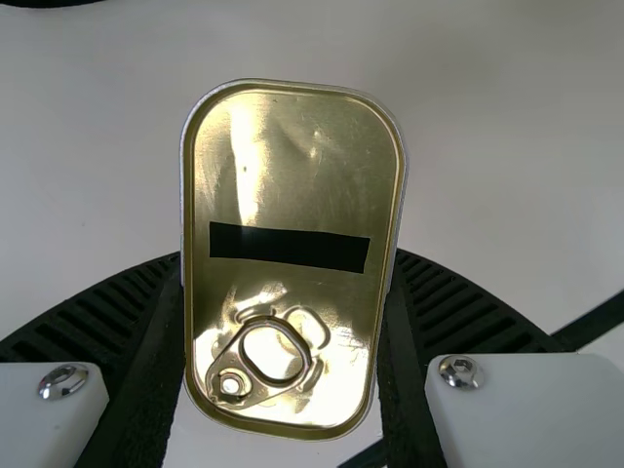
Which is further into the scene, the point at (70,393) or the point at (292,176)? The point at (292,176)
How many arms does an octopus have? Eight
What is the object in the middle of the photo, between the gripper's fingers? A gold-coloured tin with a pull ring
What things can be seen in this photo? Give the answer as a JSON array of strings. ["gold-coloured tin with a pull ring", "black ribbed gripper fingers", "white gripper parts", "silver screws", "black strips", "pale surface"]
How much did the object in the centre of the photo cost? I can't tell its price from the photo.
